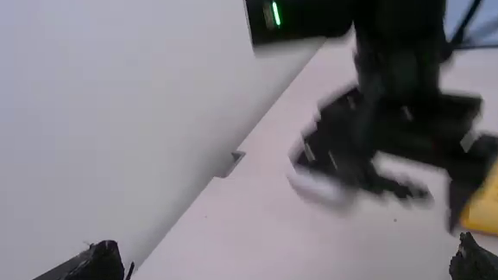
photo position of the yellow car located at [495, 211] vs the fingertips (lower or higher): higher
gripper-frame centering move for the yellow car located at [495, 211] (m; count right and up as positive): (0.208, -0.136)
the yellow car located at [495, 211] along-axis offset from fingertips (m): 0.194
